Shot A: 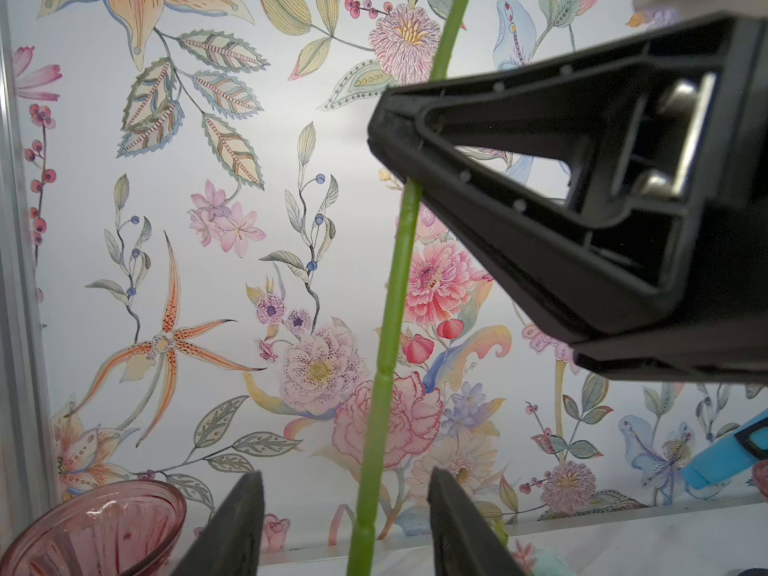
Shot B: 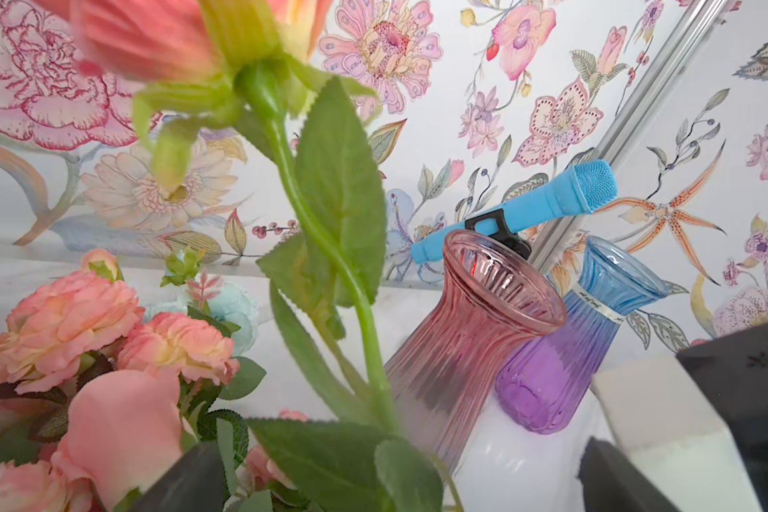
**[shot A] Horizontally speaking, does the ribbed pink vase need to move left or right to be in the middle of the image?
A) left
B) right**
B

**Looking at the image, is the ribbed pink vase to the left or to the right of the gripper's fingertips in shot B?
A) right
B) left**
A

